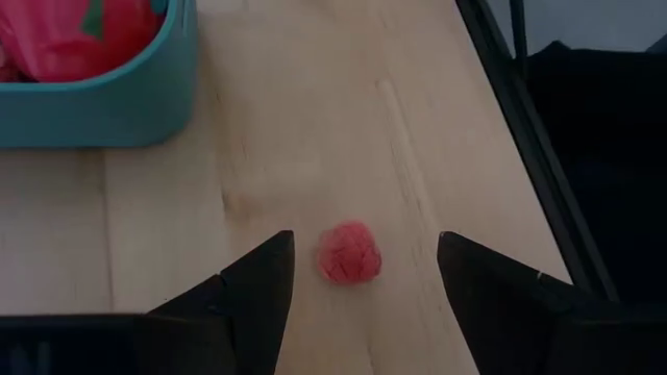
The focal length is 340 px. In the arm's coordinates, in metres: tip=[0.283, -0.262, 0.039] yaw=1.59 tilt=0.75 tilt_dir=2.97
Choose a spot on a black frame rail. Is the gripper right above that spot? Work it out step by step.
Black frame rail: at (521, 135)
Where the gripper would land: (348, 266)
Gap right in the image ≈ 0.100 m
Gap up in the image ≈ 0.075 m
Image right, in the arm's axes = (cos(yaw), sin(yaw)) = (cos(1.59), sin(1.59)) = (-0.019, 1.000)
Image up, in the arm's axes = (-sin(yaw), cos(yaw)) = (-1.000, -0.019)
Move = gap right × image right + gap up × image up = 0.100 × (-0.019, 1.000) + 0.075 × (-1.000, -0.019) = (-0.077, 0.099) m
Goal = tip + move = (0.283, -0.262) + (-0.077, 0.099) = (0.206, -0.163) m
Distance to move = √((-0.077)² + 0.099²) = 0.125 m
Lined up (within 0.02 m)? 0.125 ≥ 0.02, so no
